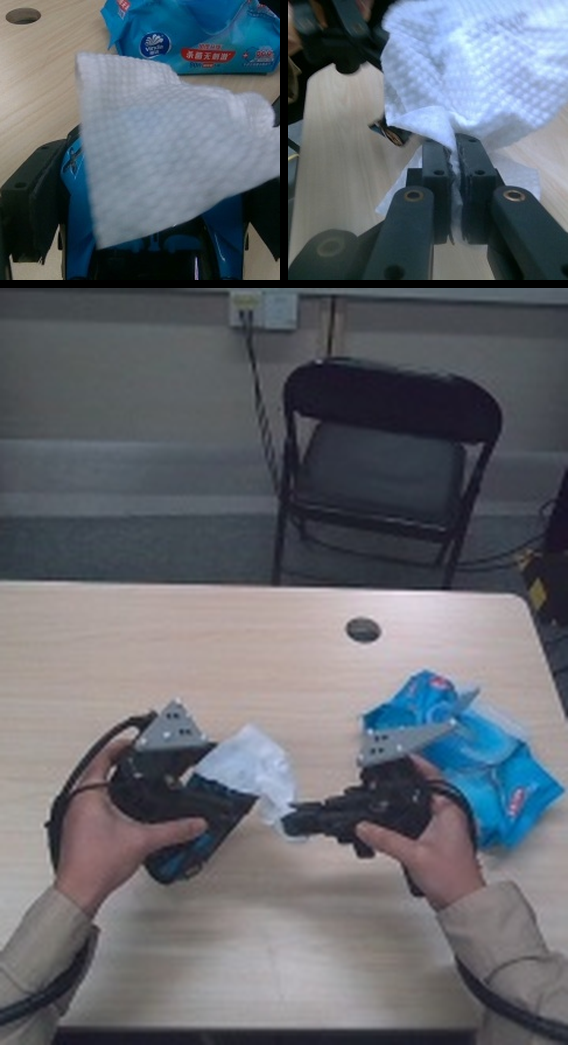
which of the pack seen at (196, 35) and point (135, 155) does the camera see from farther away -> Of the pair the pack seen at (196, 35) and point (135, 155), the one farther out is the pack seen at (196, 35).
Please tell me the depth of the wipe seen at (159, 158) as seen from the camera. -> From the viewpoint of this photo, the wipe seen at (159, 158) is 7.7 cm away.
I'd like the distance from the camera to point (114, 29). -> Along the camera's viewing axis, point (114, 29) is 28.9 cm out.
